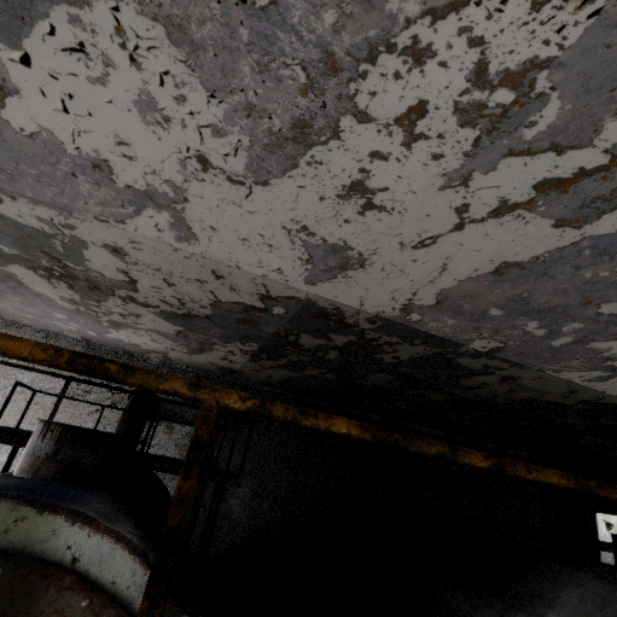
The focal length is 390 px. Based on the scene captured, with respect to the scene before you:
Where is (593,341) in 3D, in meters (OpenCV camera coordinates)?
(4.63, 0.52, 6.07)

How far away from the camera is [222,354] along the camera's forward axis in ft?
37.8

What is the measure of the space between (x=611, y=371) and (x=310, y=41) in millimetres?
7799

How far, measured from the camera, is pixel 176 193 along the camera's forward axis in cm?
471

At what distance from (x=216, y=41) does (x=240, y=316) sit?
5.87m

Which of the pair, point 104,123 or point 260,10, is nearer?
point 260,10

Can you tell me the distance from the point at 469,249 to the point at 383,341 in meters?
3.69

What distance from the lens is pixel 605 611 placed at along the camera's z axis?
483 centimetres

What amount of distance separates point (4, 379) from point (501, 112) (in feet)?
48.3

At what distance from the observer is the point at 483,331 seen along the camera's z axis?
6554 millimetres

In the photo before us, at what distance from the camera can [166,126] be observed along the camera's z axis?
3.74 metres

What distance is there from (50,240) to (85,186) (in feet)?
7.55

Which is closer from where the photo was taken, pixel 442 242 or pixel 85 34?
pixel 85 34

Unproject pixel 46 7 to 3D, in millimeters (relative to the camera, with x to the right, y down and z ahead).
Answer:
(-1940, -2245, 2908)

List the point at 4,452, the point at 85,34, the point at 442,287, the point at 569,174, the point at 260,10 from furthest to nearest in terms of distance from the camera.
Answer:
the point at 4,452, the point at 442,287, the point at 569,174, the point at 85,34, the point at 260,10

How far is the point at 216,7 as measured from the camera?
2636mm

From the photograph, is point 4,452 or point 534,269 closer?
point 534,269

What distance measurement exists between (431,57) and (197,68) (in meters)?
1.82

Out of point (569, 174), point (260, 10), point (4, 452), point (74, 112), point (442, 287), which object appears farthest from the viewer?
point (4, 452)

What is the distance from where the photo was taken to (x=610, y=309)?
5.11 meters

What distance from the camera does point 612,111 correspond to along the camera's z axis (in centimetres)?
268

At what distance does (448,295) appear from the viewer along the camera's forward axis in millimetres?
5644

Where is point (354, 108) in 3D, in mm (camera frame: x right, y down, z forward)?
(385, -1655, 3116)
